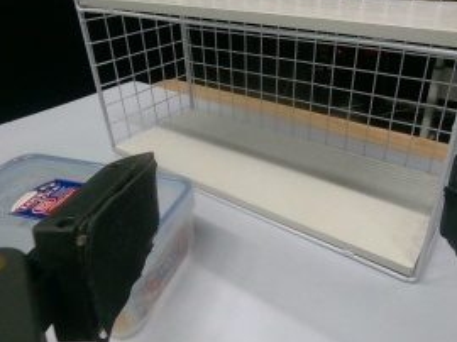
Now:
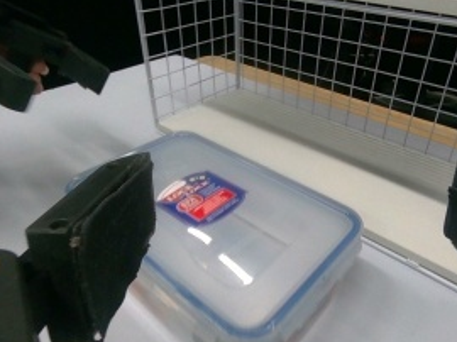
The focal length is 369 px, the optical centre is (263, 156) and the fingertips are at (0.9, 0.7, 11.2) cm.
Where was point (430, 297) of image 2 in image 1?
[357, 279]
